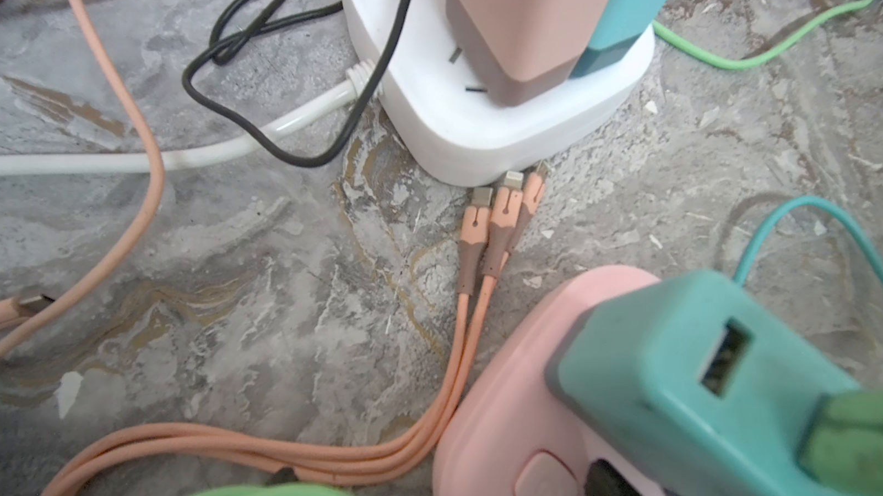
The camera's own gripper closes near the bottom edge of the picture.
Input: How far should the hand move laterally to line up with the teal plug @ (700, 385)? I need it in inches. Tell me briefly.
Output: 1.6 inches to the right or so.
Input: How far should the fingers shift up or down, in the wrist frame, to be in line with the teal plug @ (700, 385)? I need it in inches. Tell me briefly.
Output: Estimate: 1.8 inches up.
